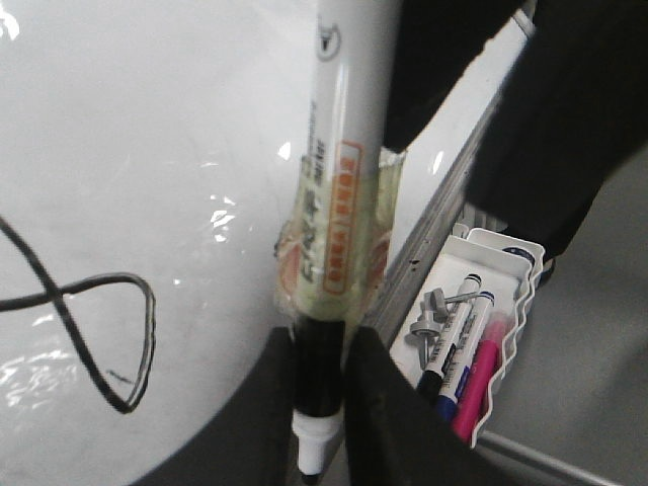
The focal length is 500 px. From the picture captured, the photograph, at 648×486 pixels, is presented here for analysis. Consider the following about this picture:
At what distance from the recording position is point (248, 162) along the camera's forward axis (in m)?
0.206

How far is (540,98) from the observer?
84 millimetres

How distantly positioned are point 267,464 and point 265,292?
0.418ft

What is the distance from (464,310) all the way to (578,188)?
349mm

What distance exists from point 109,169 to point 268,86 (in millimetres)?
84

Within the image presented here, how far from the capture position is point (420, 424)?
76mm

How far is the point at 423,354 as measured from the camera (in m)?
0.405

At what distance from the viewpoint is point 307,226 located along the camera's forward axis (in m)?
0.101

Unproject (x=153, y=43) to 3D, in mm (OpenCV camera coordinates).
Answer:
(-67, -71, 198)

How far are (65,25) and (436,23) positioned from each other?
150mm

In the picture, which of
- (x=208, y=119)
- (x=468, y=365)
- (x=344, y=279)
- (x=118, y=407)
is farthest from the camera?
(x=468, y=365)

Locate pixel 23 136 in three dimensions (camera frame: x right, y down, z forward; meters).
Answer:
(-0.095, -0.027, 0.159)

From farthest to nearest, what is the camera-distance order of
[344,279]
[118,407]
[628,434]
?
[628,434] > [118,407] > [344,279]

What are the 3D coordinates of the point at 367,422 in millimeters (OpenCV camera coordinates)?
(7, 34, 84)

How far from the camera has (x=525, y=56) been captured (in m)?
0.094

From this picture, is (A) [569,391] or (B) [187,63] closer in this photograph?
(B) [187,63]

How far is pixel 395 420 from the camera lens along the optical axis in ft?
0.253

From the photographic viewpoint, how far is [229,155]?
0.201 metres

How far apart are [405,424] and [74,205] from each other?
0.131 m

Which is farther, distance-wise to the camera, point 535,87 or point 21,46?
point 21,46

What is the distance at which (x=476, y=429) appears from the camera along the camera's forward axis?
1.134 feet

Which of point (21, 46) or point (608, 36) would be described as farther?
point (21, 46)

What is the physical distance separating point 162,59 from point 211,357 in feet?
0.382
